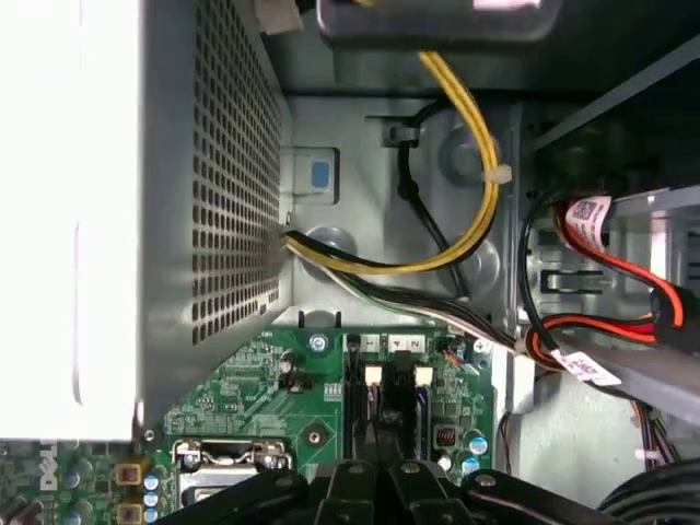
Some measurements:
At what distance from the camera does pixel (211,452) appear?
19.6 cm.
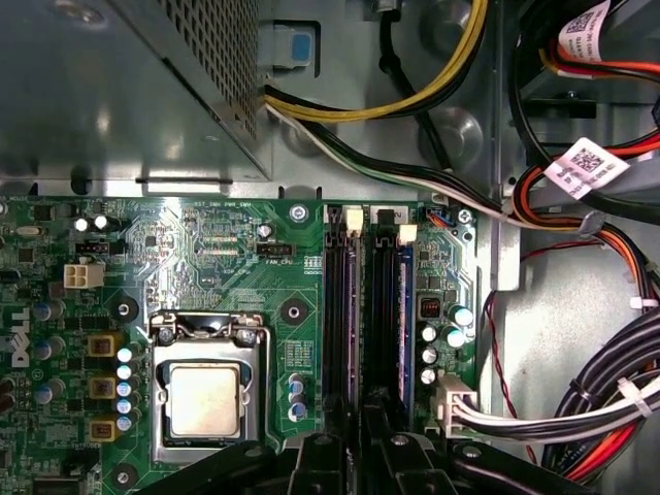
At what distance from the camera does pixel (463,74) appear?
13.3 cm.
